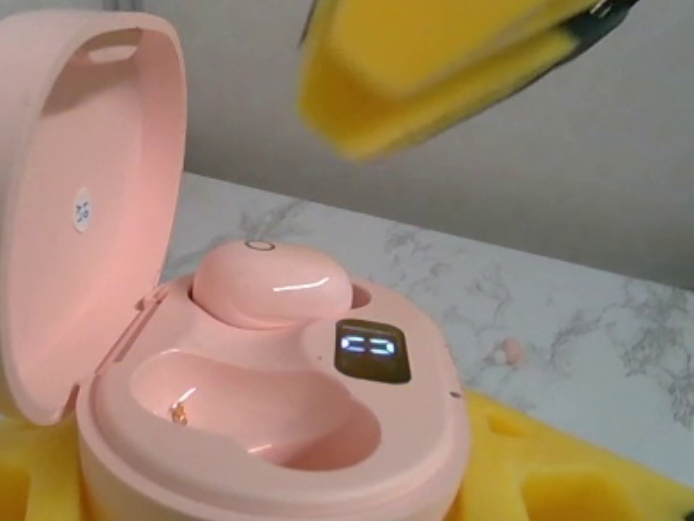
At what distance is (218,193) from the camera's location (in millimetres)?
753

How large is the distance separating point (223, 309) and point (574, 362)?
0.523 metres

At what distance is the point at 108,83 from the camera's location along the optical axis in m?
0.096

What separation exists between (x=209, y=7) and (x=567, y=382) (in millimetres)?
532

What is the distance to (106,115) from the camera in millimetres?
97

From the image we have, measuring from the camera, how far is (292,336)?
0.283 ft

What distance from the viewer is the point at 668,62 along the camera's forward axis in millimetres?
635

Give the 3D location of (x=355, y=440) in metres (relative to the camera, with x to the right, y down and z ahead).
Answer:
(0.001, 0.019, 0.074)

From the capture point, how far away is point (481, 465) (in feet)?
0.253

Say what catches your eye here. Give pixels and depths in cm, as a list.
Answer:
- pink charging case (237, 495): 6.2 cm

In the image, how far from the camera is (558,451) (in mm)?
81

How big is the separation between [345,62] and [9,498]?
2.91 inches

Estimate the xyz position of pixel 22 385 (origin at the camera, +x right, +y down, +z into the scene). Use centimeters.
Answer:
(-3.4, 1.3, 6.9)

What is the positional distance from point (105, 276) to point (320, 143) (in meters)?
0.704

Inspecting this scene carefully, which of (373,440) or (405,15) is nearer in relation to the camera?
(373,440)

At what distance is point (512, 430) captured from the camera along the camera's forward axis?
8.6 cm

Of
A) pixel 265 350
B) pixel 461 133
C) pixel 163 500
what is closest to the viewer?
pixel 163 500

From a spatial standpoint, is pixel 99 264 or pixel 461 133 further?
pixel 461 133
